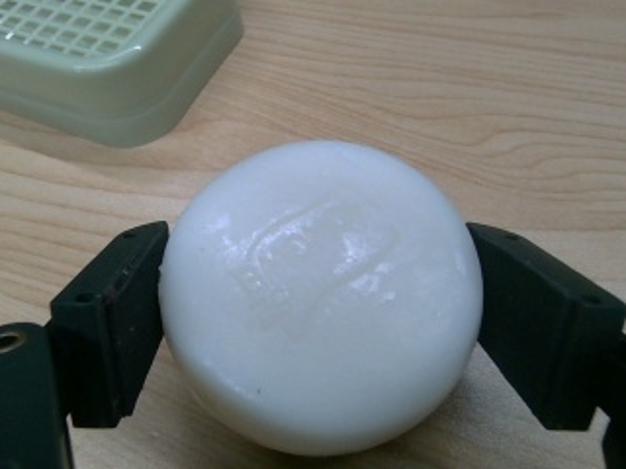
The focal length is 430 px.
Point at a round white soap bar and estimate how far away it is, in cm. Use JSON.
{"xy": [321, 286], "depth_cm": 6.9}
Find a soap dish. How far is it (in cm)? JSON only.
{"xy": [98, 67], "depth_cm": 12.8}
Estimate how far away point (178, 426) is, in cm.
10.6
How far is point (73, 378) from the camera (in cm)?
6.7
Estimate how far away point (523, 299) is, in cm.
7.4
